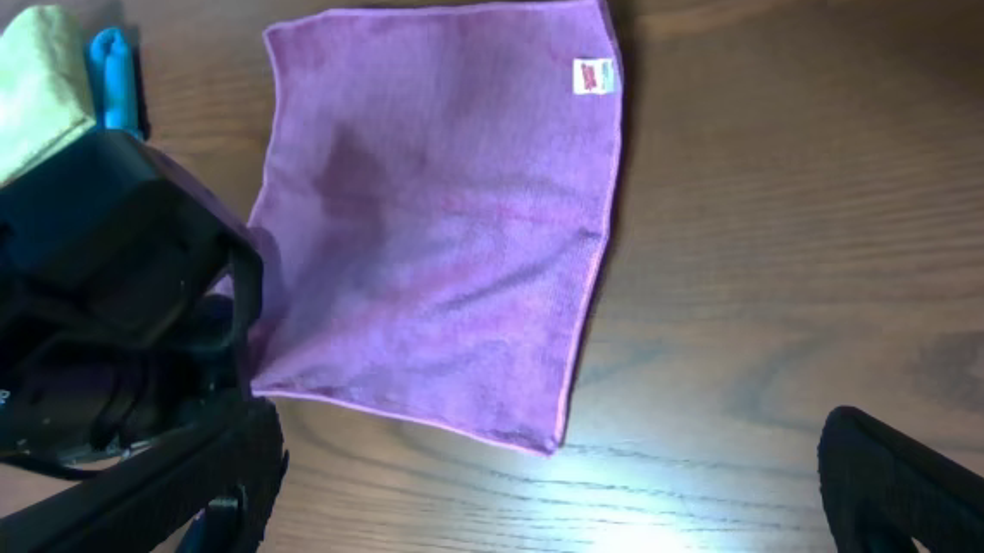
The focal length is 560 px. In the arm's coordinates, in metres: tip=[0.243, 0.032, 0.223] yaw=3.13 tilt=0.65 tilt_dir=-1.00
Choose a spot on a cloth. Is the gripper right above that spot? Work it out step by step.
Cloth: pixel (431, 217)
Going straight down, the gripper lands at: (712, 345)
Error right in the image ≈ -0.188 m
Error up in the image ≈ 0.081 m
Image right, in the arm's axes = (cos(yaw), sin(yaw)) = (cos(3.13), sin(3.13)) = (-1.000, 0.012)
Image up, in the arm's axes = (-sin(yaw), cos(yaw)) = (-0.012, -1.000)
Move = error right × image right + error up × image up = -0.188 × (-1.000, 0.012) + 0.081 × (-0.012, -1.000) = (0.187, -0.083) m
Goal = tip + move = (0.243, 0.032) + (0.187, -0.083) = (0.430, -0.051) m
Length of the move = √(0.187² + (-0.083)²) = 0.205 m
Lined up (within 0.02 m)? 0.205 ≥ 0.02, so no
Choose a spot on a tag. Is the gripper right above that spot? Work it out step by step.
Tag: pixel (595, 71)
Going straight down, the gripper lands at: (712, 345)
Error right in the image ≈ -0.066 m
Error up in the image ≈ 0.166 m
Image right, in the arm's axes = (cos(yaw), sin(yaw)) = (cos(3.13), sin(3.13)) = (-1.000, 0.012)
Image up, in the arm's axes = (-sin(yaw), cos(yaw)) = (-0.012, -1.000)
Move = error right × image right + error up × image up = -0.066 × (-1.000, 0.012) + 0.166 × (-0.012, -1.000) = (0.064, -0.167) m
Goal = tip + move = (0.243, 0.032) + (0.064, -0.167) = (0.307, -0.135) m
Length of the move = √(0.064² + (-0.167)²) = 0.179 m
Lined up (within 0.02 m)? 0.179 ≥ 0.02, so no
